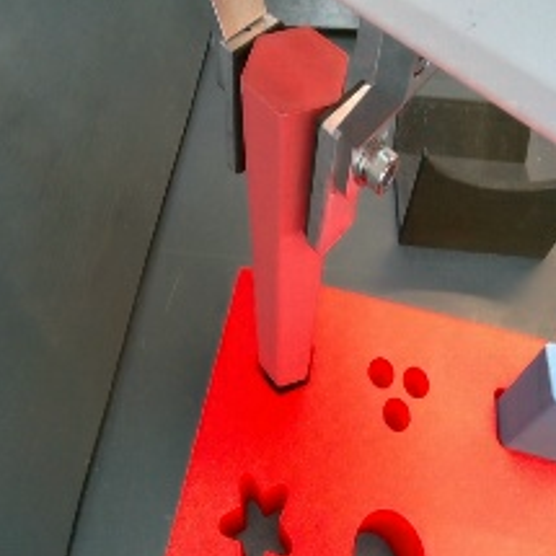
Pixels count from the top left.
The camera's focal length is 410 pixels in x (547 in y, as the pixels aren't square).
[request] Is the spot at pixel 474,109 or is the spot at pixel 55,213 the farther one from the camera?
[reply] The spot at pixel 474,109
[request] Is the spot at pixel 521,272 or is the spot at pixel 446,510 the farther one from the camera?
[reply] The spot at pixel 521,272
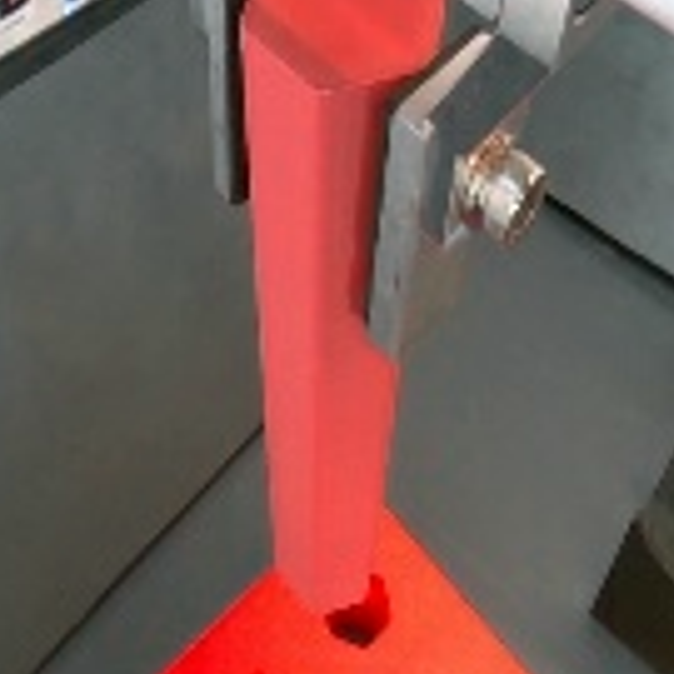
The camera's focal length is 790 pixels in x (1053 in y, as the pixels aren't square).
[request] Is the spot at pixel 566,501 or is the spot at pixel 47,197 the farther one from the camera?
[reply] The spot at pixel 566,501
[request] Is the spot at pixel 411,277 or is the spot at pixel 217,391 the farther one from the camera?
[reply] The spot at pixel 217,391
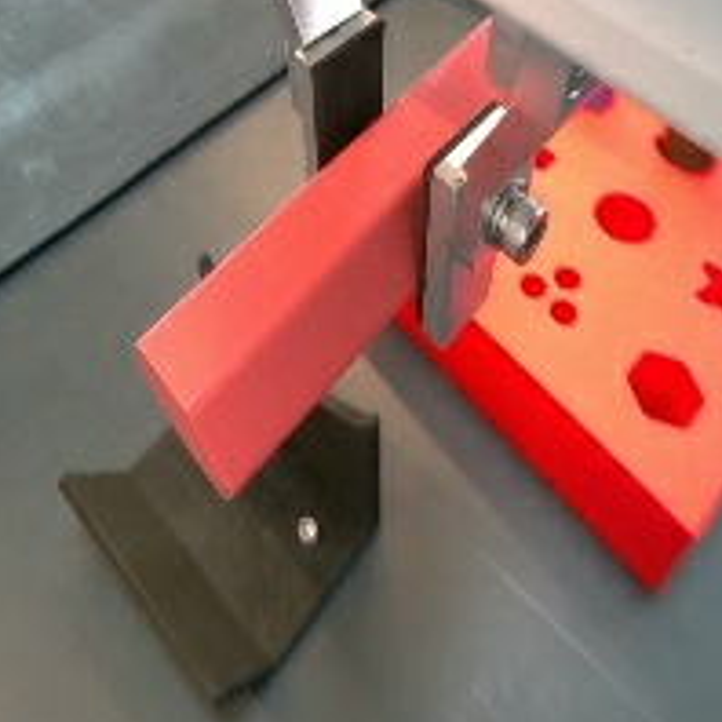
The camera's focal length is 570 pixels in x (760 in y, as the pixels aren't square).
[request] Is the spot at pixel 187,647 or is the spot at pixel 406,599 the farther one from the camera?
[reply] The spot at pixel 406,599
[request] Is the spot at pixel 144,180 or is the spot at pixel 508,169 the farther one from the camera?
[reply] The spot at pixel 144,180
